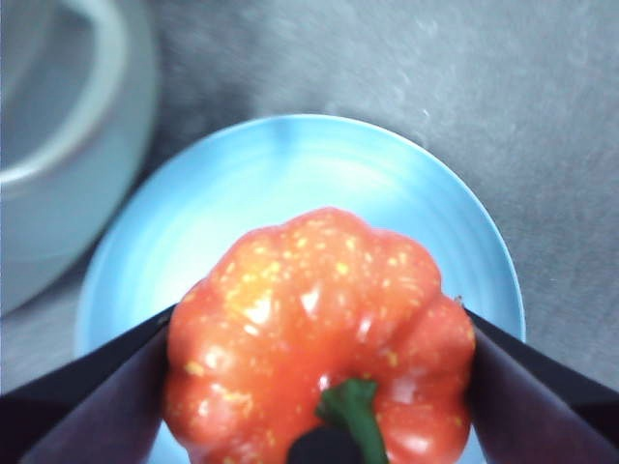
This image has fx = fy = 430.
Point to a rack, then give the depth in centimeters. I can't answer that: there isn't a rack in the photo.
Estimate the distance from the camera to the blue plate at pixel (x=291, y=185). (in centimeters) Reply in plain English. As far as I can tell, the blue plate at pixel (x=291, y=185) is 24 cm from the camera.
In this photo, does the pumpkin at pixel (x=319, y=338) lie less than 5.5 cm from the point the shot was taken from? no
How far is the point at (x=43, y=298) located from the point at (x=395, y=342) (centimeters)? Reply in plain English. Straight-line distance, the point at (x=43, y=298) to the point at (x=395, y=342): 21 cm.
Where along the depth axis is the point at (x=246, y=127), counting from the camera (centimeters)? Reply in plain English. The z-distance from the camera to the point at (x=246, y=127) is 22 cm.
